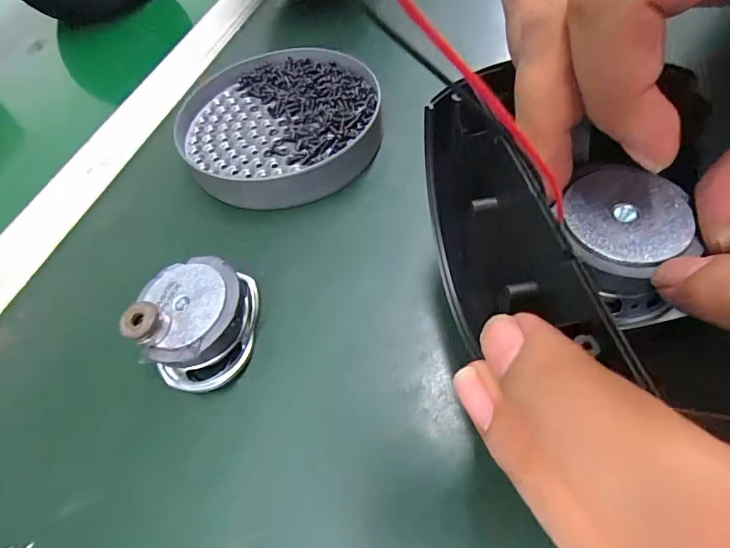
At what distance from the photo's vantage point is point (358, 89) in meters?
0.240

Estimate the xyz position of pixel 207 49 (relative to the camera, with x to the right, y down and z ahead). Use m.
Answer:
(-0.119, -0.169, 0.319)

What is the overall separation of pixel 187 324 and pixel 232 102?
6.25 inches

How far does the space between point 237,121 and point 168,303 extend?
129 millimetres

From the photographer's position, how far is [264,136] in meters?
0.234

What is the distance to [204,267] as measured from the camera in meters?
0.166

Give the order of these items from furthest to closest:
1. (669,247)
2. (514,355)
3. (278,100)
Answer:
(278,100), (669,247), (514,355)

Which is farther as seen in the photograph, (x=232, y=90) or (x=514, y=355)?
(x=232, y=90)

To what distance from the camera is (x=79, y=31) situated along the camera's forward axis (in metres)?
0.382

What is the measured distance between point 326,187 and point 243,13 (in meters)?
0.215

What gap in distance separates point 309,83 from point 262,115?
0.033 m

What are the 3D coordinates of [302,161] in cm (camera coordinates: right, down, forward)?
(-3.2, -5.8, 21.6)

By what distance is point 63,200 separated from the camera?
241 mm

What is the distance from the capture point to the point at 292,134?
0.228 metres

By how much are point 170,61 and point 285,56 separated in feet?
0.373

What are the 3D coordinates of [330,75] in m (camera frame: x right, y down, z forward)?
(-0.020, -0.118, 0.251)

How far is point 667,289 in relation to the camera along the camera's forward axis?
107mm

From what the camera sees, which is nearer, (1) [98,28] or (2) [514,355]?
(2) [514,355]

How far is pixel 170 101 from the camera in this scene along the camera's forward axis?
28.4cm

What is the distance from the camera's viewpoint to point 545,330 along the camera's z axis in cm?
8.2

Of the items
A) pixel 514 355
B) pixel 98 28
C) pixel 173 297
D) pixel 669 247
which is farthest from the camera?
pixel 98 28
